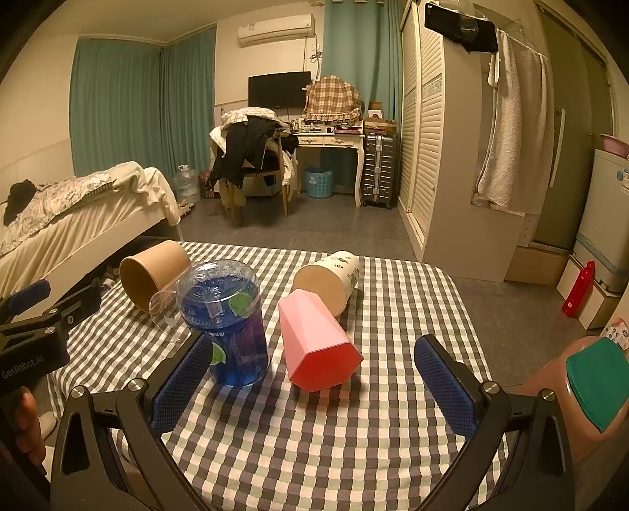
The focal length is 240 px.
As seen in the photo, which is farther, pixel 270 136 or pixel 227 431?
pixel 270 136

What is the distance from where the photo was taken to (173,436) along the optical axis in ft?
0.493

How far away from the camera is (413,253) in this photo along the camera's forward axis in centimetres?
153.1

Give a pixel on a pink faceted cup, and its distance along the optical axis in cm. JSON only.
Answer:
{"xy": [319, 345], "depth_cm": 18.7}

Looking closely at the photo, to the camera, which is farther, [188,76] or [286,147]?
[188,76]

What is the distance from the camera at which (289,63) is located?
204.5cm

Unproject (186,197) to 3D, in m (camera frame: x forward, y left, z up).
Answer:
(2.458, 1.479, 0.766)

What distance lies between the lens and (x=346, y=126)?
6.818ft

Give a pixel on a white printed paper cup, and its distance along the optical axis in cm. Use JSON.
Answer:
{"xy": [330, 281], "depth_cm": 27.3}

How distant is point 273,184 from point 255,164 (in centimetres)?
88.9

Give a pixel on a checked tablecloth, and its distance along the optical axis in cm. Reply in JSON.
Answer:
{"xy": [314, 432], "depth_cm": 17.3}

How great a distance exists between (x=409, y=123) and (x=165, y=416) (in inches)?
94.30

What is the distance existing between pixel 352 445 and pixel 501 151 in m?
1.322

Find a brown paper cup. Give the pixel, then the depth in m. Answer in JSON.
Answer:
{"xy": [151, 273], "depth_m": 0.257}

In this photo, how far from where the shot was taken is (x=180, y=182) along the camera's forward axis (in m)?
2.381

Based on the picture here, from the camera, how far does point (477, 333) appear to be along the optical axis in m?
0.890

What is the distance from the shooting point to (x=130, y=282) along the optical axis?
0.949 feet

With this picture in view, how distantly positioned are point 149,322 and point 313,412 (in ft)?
0.817

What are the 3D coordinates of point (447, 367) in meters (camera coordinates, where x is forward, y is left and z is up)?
(0.074, -0.049, -0.038)

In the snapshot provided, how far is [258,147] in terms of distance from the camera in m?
1.454

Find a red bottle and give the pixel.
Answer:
(578, 288)

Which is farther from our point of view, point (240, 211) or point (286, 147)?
point (240, 211)

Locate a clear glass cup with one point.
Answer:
(164, 311)
